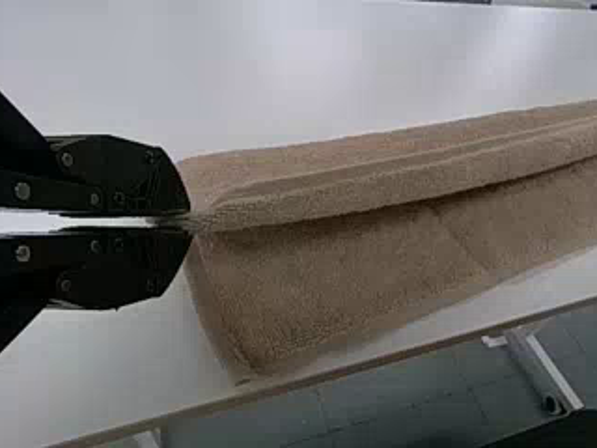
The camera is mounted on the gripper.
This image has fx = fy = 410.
The additional distance from the camera to the spot at (407, 407), beyond the spot at (484, 148), is 24.9 in.
Of the spot at (0, 81) and the spot at (290, 286), the one nearer the lens is the spot at (290, 286).
Seen from the camera, the spot at (534, 55) lies at a depth of 23.9 in.
